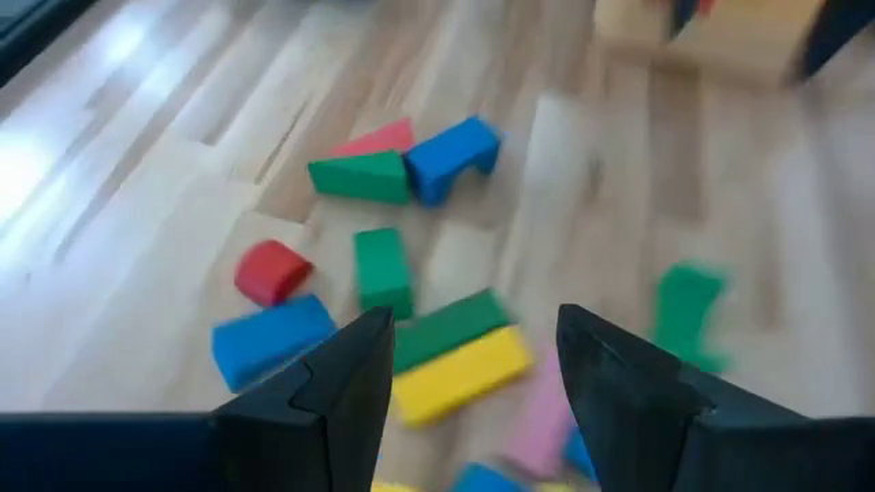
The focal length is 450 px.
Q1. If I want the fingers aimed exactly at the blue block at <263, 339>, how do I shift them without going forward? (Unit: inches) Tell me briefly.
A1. Shift 4.2 inches to the left and 2.9 inches down.

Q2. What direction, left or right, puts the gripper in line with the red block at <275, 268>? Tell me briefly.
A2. My answer: left.

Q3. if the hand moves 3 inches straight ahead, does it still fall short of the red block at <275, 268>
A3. Yes.

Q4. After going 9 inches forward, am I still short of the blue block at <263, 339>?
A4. No.

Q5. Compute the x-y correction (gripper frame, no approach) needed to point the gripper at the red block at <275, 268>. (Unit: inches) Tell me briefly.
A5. Move 4.2 inches to the left and 1.7 inches down.

